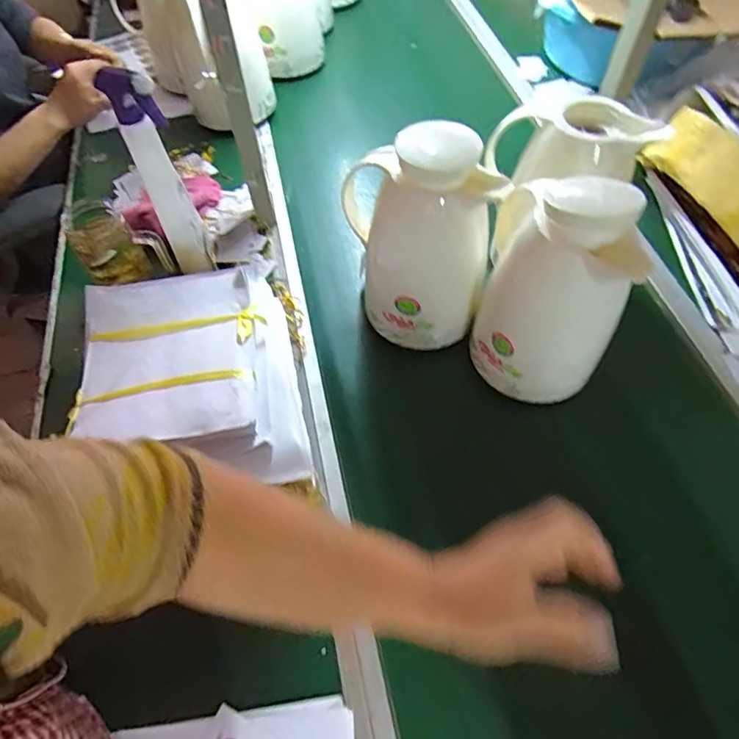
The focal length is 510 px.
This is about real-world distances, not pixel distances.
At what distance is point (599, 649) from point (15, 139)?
103.9cm

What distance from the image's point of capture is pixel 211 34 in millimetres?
608

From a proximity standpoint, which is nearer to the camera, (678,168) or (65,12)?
(678,168)

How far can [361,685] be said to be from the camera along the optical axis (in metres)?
0.488

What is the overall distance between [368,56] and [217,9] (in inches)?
32.18

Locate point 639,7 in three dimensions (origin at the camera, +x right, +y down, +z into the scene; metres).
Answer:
(0.380, -0.509, 0.716)

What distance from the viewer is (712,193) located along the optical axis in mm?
696

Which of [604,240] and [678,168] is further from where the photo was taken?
[678,168]

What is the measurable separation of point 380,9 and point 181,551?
150.7cm

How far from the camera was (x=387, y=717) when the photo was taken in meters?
0.477

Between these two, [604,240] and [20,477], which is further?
[604,240]

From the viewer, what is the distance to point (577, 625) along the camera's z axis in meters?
0.308

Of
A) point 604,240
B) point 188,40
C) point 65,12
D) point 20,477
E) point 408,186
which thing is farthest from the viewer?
point 65,12

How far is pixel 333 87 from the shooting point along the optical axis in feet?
3.760

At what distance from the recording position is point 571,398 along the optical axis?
25.76 inches

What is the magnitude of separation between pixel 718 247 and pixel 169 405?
795mm

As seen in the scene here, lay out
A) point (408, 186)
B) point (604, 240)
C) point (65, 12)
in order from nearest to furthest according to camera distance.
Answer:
point (604, 240) < point (408, 186) < point (65, 12)

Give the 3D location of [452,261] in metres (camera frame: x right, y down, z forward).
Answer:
(0.096, -0.126, 0.594)

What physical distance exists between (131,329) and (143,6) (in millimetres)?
799

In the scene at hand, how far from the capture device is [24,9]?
1052mm

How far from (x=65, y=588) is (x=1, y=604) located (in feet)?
0.170

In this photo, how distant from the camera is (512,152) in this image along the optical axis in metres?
0.692

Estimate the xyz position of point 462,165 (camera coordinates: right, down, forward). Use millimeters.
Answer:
(96, -212, 528)
